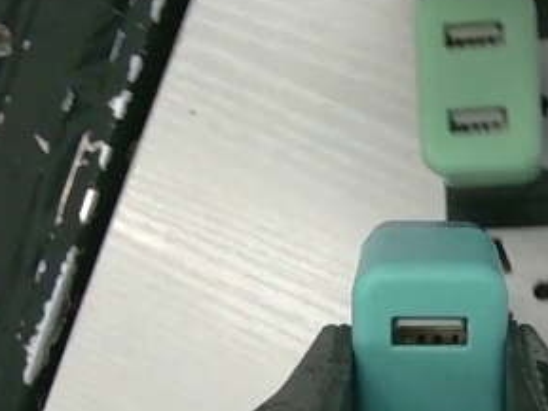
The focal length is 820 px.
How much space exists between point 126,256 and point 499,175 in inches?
5.59

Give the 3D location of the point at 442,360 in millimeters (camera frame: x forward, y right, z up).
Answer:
(129, 27, -25)

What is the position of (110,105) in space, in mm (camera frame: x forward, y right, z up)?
(277, -50, 31)

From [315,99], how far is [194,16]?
0.154 ft

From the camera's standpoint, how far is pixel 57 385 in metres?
0.282

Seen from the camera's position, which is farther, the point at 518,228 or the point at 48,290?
the point at 48,290

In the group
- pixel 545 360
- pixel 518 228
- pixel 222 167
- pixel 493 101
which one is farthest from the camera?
pixel 222 167

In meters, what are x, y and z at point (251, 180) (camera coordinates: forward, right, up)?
(0.263, -0.006, 0.007)

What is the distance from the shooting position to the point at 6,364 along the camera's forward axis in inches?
11.27

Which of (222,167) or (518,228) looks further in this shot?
(222,167)

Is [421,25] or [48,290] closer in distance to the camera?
[421,25]

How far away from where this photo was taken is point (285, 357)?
0.259 m

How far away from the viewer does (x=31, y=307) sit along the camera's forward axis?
284 millimetres

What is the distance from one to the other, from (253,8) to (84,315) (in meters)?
0.112

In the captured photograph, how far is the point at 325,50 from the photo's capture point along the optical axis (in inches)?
10.09

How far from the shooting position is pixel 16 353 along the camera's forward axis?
0.285 meters

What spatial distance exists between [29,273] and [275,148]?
0.091 meters

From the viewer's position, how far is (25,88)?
0.934 feet

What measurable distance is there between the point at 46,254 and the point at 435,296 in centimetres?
18.2

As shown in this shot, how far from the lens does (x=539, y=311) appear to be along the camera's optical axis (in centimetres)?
20.6

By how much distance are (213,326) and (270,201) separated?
44 millimetres

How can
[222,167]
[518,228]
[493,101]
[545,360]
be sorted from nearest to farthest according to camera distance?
1. [545,360]
2. [493,101]
3. [518,228]
4. [222,167]

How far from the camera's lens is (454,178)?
174 millimetres
